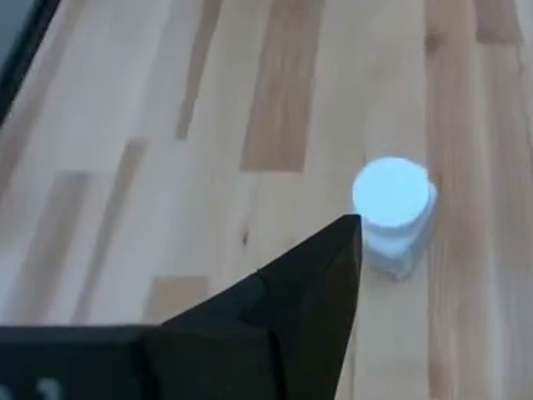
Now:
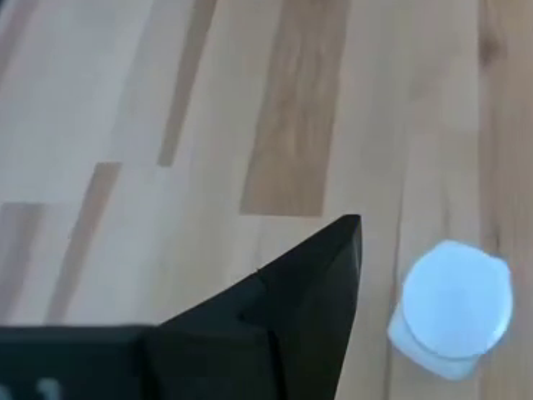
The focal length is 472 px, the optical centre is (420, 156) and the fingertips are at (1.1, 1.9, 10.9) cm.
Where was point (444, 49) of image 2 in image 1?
[396, 44]
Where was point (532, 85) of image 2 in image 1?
[467, 67]
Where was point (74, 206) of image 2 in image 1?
[111, 175]
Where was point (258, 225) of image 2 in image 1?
[254, 181]
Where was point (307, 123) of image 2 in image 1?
[291, 103]
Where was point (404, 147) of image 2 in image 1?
[367, 118]
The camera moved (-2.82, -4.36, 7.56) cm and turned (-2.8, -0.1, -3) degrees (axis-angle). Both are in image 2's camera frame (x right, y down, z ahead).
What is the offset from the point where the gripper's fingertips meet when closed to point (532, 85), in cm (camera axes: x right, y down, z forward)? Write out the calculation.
In image 1: (467, 67)
Lens distortion: small
Without the rotation = (467, 67) rotated by (2.8, 0.1, 3) degrees = (474, 46)
Parallax in x = 474 - 532 = -58 px
Pixels from centre = 474 - 420 = 54 px
Depth = (focal length × move right - pixels from centre × move ahead) / parallax = (472 × (-2.82) - 54 × 7.56) / (-58) = (-1331.04 - 408.24) / (-58) = -1739.28 / (-58) = 30.0 cm
Right of the camera = (x - centre x) × depth / focal length = (532 - 420) × 30.0 / 472 = 7.1 cm
Down from the camera = (y - centre y) × depth / focal length = (85 - 156) × 30.0 / 472 = -4.5 cm
Offset = (right, down, depth) - fingertips = (7.1, -4.5, 30.0) - (1.1, 1.9, 10.9) = (6.0, -6.4, 19.1) cm
Between the fingers? no
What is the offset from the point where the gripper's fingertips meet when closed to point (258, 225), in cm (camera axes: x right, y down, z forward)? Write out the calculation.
In image 1: (254, 181)
Lens distortion: small
Without the rotation = (254, 181) rotated by (2.8, 0.1, 3) degrees = (255, 149)
Parallax in y = 149 - 225 = -76 px
Pixels from centre = 149 - 156 = -7 px
Depth = (focal length × move down - pixels from centre × move ahead) / parallax = (472 × (-4.36) - (-7) × 7.56) / (-76) = (-2057.92 - (-52.92)) / (-76) = -2005 / (-76) = 26.4 cm
Right of the camera = (x - centre x) × depth / focal length = (258 - 420) × 26.4 / 472 = -9.1 cm
Down from the camera = (y - centre y) × depth / focal length = (225 - 156) × 26.4 / 472 = 3.9 cm
Offset = (right, down, depth) - fingertips = (-9.1, 3.9, 26.4) - (1.1, 1.9, 10.9) = (-10.2, 2.0, 15.5) cm
Between the fingers? no
